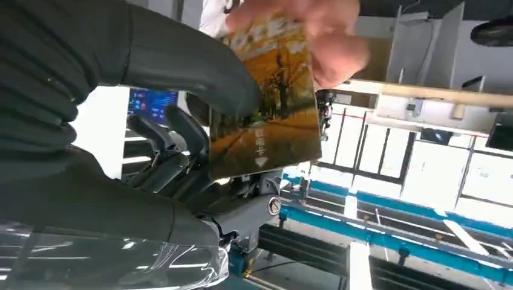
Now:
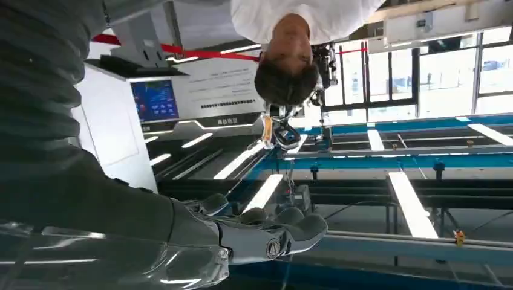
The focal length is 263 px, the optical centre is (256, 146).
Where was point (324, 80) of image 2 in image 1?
[318, 134]
